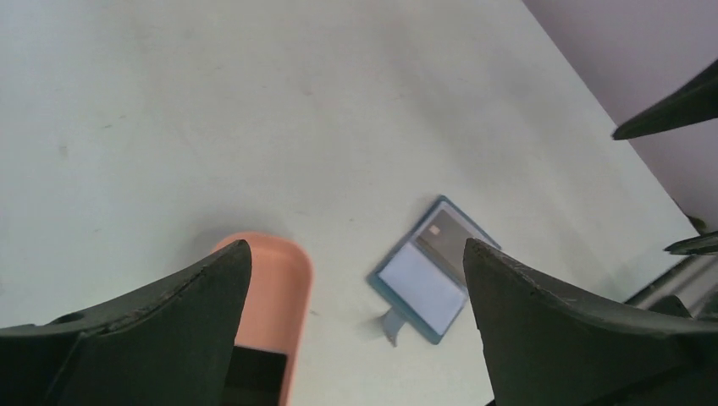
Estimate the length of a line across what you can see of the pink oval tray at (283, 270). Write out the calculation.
Physical size ~ 14.4 cm
Opposite edges: (256, 233), (291, 381)
Apparent size = sqrt((291 - 256)**2 + (381 - 233)**2) = 152 px
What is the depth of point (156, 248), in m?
0.368
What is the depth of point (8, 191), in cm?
35.4
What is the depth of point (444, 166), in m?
0.500
